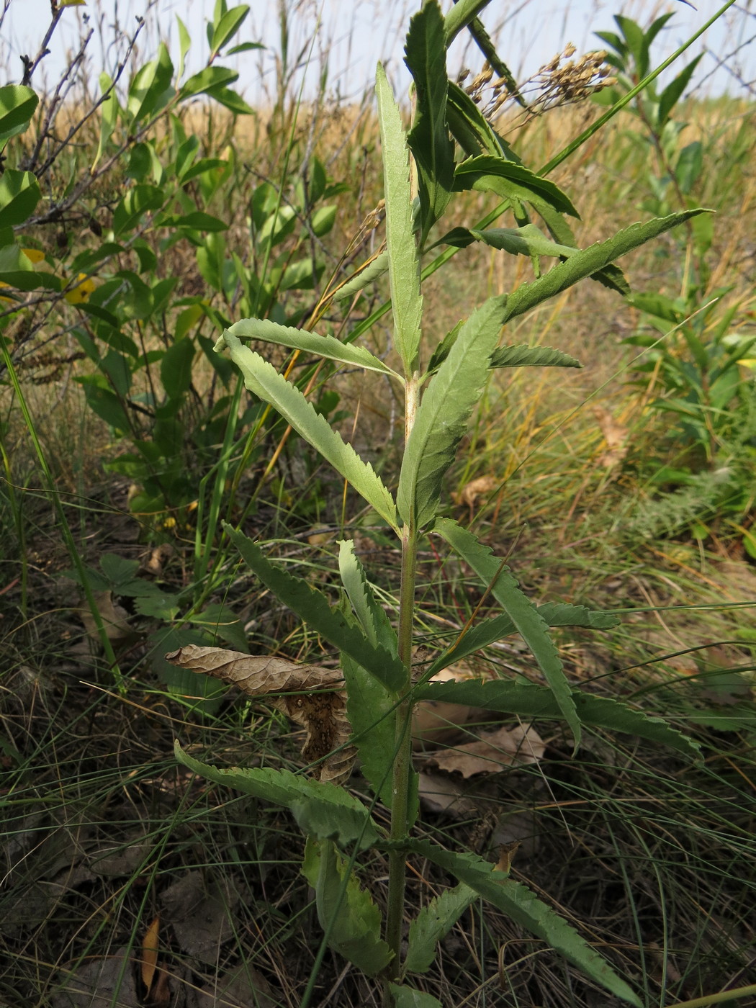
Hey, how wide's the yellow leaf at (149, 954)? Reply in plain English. The yellow leaf at (149, 954) has a width of 0.005 m.
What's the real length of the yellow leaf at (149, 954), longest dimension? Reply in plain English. Based on the photo, the length of the yellow leaf at (149, 954) is estimated at 0.026 m.
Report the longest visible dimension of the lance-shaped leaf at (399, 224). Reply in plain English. At full length, the lance-shaped leaf at (399, 224) measures close to 0.083 m.
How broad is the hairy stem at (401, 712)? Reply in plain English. In reality, the hairy stem at (401, 712) is 0.004 m wide.
